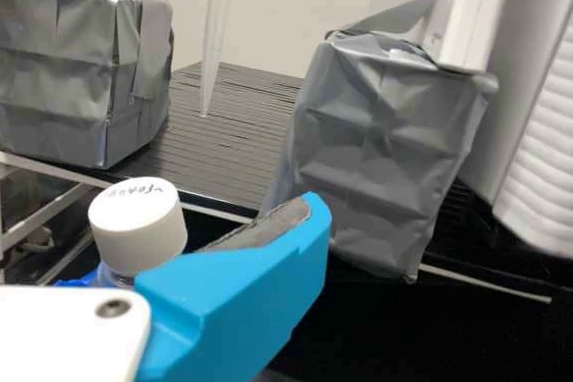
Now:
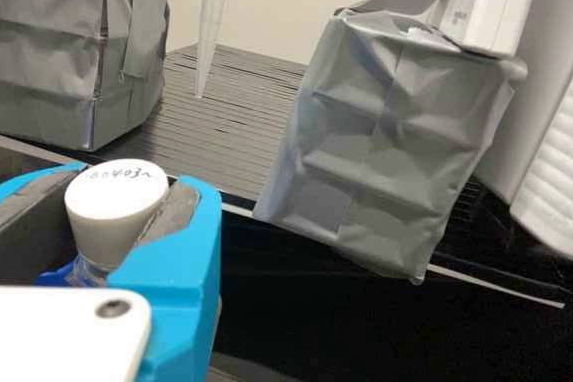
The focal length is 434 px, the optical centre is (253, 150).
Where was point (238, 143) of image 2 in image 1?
[241, 157]
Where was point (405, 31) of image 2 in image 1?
[388, 52]
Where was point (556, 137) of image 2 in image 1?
[529, 143]
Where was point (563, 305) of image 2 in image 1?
[550, 299]
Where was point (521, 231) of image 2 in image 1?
[504, 231]
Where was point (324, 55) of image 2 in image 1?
[316, 75]
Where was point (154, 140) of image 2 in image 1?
[162, 156]
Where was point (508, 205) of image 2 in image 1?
[491, 206]
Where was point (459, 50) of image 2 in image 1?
[436, 68]
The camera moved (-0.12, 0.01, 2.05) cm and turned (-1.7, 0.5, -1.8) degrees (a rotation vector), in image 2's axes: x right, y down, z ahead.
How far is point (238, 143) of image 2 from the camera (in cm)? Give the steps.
Match in image 1: (241, 157)
Lens distortion: small
Corrected for the turn = (241, 157) rotated by (1.7, -0.5, 1.8) degrees = (237, 144)
Disparity in x = 237 - 238 = -1 px, too small to triangulate
Estimated depth: about 34.5 cm
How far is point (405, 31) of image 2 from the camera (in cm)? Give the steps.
Match in image 1: (388, 52)
Lens distortion: small
Corrected for the turn = (388, 52) rotated by (1.7, -0.5, 1.8) degrees = (388, 43)
Disparity in x = 388 - 405 = -17 px
Pixels from centre = 388 - 253 = 135 px
Depth = (focal length * move right - pixels from centre * move ahead) / disparity = (434 * (-0.12) - 135 * 2.05) / (-17) = (-52.08 - 276.75) / (-17) = -328.83 / (-17) = 19.3 cm
